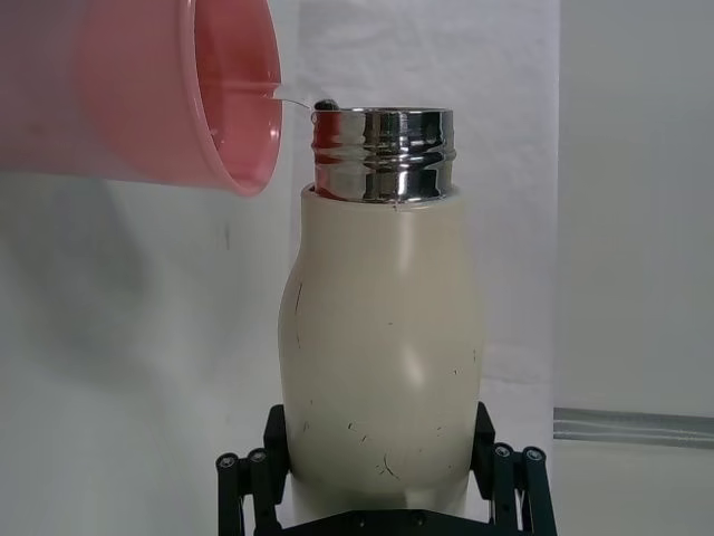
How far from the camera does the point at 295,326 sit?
0.448 feet

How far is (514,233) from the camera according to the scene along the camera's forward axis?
0.51m

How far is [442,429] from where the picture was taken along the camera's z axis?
0.459ft

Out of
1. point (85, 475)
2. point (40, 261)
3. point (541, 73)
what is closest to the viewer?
point (40, 261)

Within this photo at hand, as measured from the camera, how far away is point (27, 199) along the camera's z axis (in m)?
0.15

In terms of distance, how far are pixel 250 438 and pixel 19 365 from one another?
0.25 meters

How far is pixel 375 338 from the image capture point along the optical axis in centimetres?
12.5

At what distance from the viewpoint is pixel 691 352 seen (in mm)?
705

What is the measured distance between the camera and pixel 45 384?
0.525ft

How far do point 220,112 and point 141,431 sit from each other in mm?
162

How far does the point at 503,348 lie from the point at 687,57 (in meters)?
0.60

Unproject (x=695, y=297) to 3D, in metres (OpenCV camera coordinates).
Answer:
(0.543, 0.037, 0.706)

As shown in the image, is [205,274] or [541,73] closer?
[205,274]

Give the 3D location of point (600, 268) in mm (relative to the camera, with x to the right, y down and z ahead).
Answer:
(401, -11, 730)

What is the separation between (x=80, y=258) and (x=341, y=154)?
0.12 meters

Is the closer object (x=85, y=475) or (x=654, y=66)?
(x=85, y=475)

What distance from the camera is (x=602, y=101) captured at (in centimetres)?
73.6

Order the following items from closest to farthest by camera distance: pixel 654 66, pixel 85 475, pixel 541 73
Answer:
1. pixel 85 475
2. pixel 541 73
3. pixel 654 66

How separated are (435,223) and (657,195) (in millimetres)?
766

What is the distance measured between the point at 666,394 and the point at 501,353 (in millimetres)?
400

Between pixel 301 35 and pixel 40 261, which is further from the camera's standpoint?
pixel 301 35

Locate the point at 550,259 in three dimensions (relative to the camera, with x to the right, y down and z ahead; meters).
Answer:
(0.222, -0.018, 0.513)

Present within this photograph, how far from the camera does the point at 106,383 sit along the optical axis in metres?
0.19
